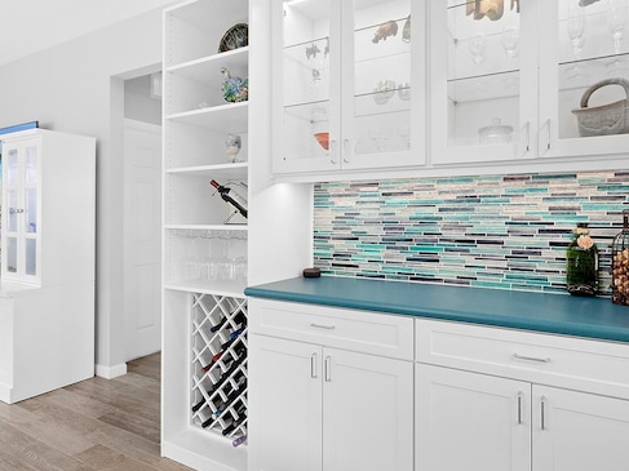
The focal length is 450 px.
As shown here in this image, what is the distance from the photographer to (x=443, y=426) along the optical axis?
1.58 metres

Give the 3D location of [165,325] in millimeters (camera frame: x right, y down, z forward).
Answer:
(-788, 479, 2453)

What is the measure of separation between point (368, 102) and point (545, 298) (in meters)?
1.09

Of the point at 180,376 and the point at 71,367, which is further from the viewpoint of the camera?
the point at 71,367

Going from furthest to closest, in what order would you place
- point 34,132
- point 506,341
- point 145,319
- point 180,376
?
point 145,319 → point 34,132 → point 180,376 → point 506,341

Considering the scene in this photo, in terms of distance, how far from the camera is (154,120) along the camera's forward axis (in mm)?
4108

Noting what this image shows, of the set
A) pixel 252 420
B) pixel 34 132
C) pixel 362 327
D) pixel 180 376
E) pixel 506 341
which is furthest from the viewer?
pixel 34 132

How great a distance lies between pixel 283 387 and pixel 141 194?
2.64 metres

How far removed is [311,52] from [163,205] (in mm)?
1104

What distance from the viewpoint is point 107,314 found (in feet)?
11.8

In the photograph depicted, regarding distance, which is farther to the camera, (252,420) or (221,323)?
(221,323)

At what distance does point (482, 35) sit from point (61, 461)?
2.86m

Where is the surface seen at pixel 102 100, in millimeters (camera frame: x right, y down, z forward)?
(-1650, -1063, 3553)

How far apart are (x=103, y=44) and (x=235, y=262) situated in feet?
7.59

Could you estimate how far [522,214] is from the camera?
1934 millimetres

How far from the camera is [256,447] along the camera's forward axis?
2.06 meters

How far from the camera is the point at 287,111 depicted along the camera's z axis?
2170mm

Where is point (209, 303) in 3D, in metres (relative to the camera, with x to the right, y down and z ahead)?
(-0.59, 0.39, 2.60)

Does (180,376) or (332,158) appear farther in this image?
(180,376)

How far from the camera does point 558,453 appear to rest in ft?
4.55

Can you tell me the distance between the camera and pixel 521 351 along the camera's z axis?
4.71ft

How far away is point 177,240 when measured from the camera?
2.47m

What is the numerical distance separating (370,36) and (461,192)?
0.82 metres
